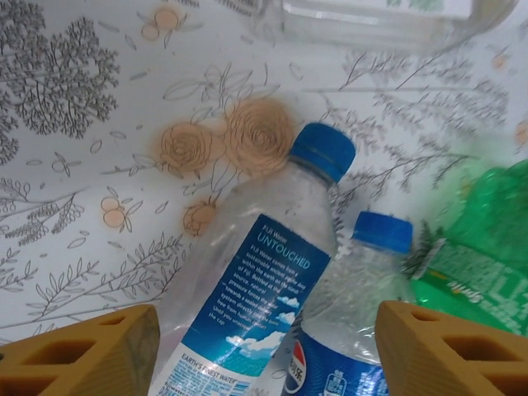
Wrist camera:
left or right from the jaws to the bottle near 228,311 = left
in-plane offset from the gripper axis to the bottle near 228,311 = left 1.5 cm, then down 2.6 cm
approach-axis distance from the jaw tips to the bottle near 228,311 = 2.9 cm
